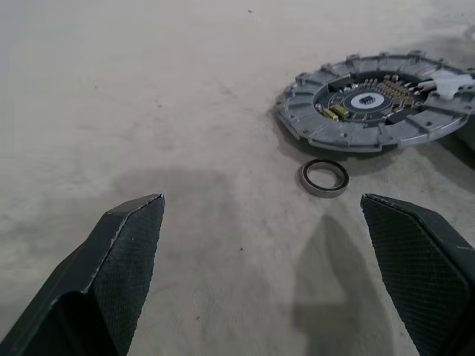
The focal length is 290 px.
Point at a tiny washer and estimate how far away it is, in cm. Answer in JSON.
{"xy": [317, 190], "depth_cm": 12.3}
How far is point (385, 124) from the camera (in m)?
0.133
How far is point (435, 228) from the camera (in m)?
0.070
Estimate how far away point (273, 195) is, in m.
0.126
